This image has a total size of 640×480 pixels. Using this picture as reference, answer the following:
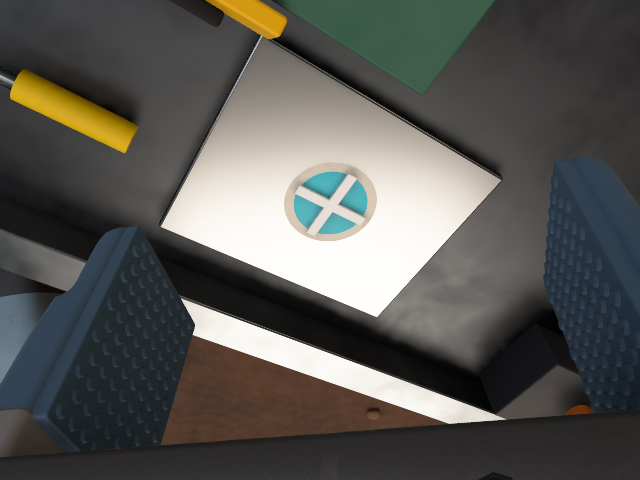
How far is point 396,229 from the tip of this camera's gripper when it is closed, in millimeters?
275

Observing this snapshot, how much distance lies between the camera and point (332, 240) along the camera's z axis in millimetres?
402

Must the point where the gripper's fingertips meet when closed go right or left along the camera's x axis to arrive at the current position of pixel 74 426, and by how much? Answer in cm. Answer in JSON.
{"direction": "left", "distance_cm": 5.1}

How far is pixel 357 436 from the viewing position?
65mm

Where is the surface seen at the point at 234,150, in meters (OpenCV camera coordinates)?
(-0.057, -0.060, 0.352)

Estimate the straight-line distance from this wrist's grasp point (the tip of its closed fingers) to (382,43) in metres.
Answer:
0.16

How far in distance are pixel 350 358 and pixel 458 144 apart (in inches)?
7.88

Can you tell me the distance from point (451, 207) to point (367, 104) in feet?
0.35

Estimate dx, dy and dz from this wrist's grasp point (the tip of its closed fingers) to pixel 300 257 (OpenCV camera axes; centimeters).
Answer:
(-2.2, 1.0, 27.9)

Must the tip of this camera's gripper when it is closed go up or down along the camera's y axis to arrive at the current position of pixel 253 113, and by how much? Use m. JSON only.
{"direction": "up", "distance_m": 0.085}

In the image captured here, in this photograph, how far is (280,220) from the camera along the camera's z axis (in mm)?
388

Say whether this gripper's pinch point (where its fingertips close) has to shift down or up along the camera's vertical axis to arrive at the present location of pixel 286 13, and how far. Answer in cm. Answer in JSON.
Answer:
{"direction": "up", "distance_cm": 13.8}

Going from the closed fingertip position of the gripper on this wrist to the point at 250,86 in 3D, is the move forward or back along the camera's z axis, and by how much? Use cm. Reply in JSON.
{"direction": "forward", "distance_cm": 19.6}

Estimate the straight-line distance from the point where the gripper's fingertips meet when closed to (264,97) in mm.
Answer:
226

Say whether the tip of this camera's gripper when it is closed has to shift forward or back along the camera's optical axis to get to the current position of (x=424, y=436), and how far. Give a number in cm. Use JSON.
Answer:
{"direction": "back", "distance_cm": 6.8}

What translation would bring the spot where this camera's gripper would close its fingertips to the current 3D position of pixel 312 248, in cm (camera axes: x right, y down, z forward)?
(-1.3, 0.3, 27.5)

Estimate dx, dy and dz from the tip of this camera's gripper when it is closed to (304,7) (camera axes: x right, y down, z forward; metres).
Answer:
(-0.014, -0.111, 0.111)

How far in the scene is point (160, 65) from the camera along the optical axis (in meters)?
0.32

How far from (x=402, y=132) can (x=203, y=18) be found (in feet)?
0.51

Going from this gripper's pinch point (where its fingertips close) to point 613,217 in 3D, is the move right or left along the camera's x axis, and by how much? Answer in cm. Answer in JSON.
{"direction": "right", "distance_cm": 4.6}
